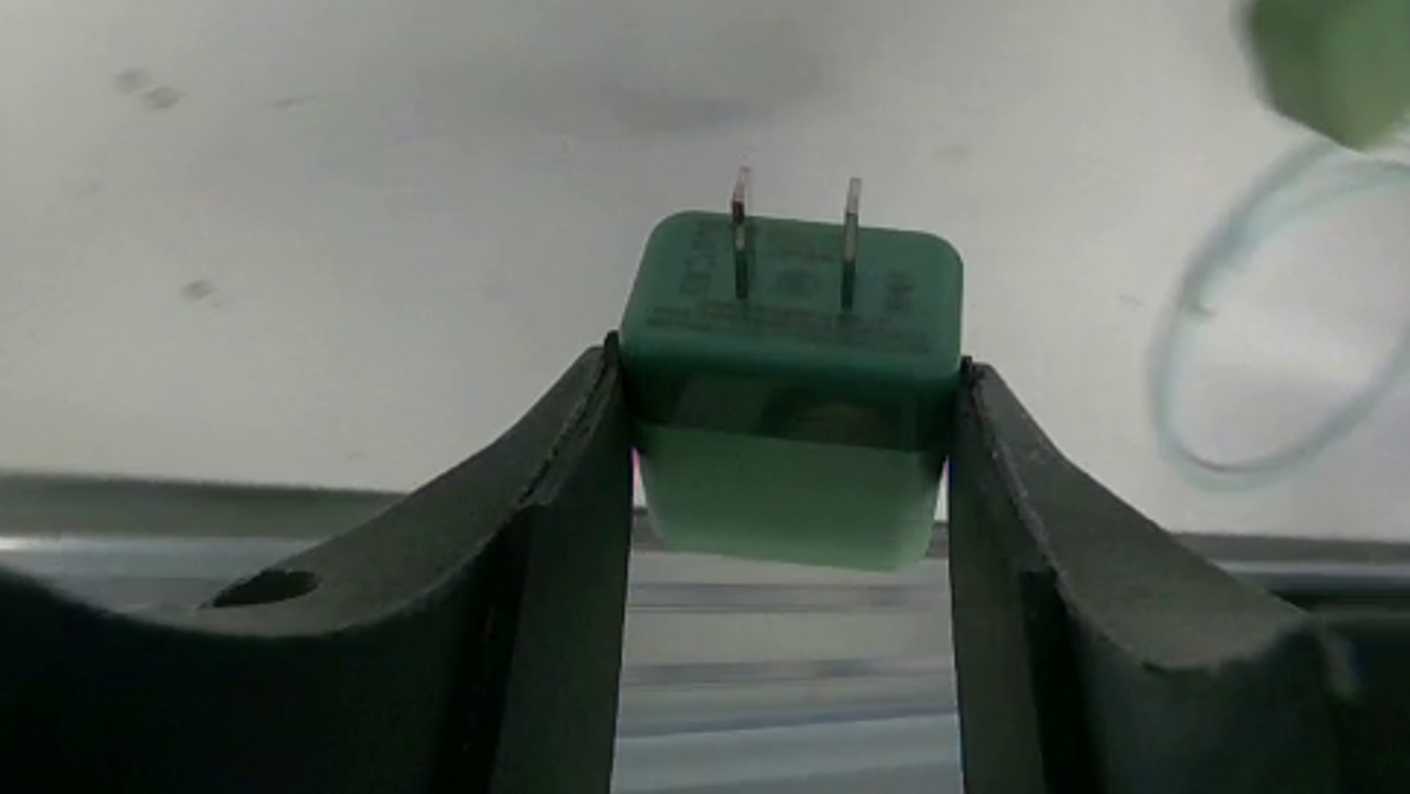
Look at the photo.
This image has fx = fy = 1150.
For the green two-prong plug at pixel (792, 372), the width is 0.041 metres.
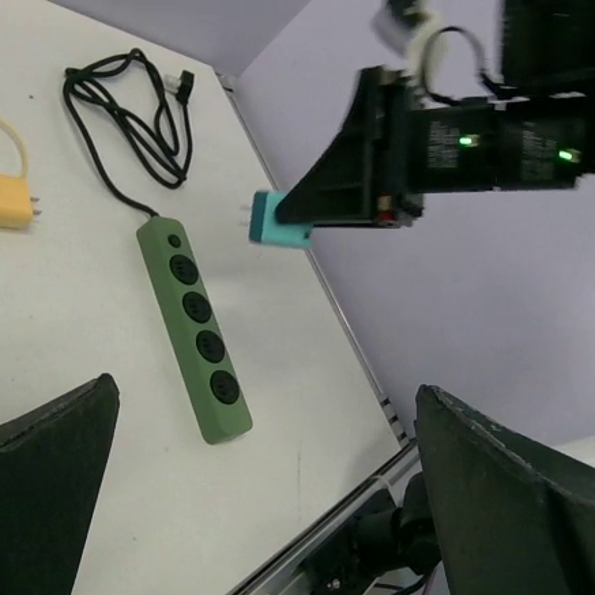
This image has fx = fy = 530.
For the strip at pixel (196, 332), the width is 0.051 metres.
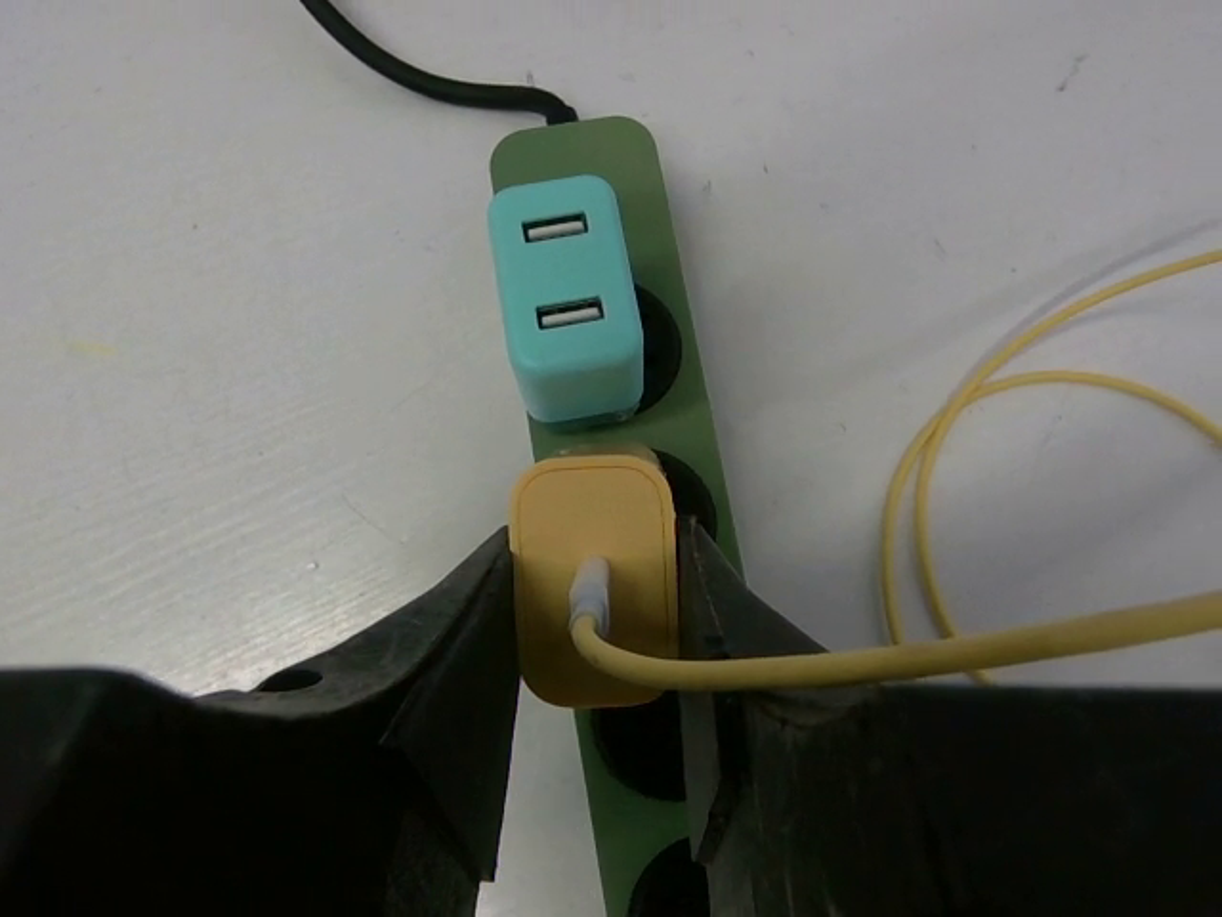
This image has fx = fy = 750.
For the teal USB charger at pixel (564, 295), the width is 0.025 metres.
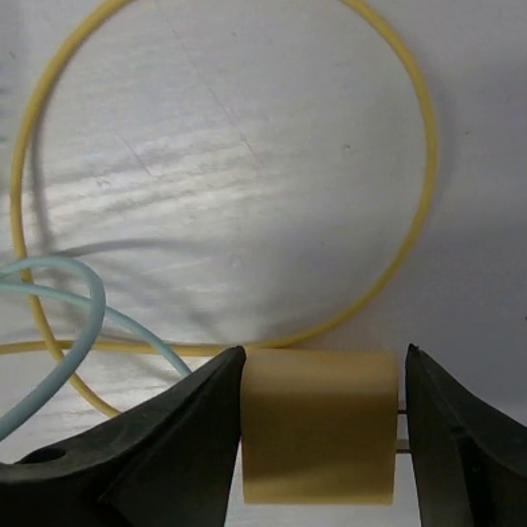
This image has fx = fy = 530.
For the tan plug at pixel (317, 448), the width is 0.037 metres.
